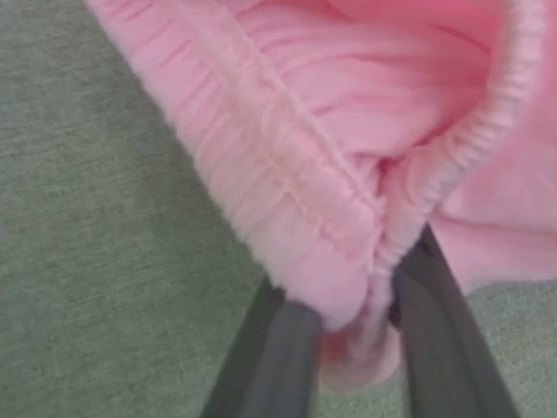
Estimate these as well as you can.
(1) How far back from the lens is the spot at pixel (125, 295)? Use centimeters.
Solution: 13.0 cm
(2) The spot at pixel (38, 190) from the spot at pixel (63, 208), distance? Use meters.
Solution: 0.007 m
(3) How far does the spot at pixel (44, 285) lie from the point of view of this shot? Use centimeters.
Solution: 12.6 cm
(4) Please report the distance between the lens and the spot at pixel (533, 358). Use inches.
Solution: 6.2 in
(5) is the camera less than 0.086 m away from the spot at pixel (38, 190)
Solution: no
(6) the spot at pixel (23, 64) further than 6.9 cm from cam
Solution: yes
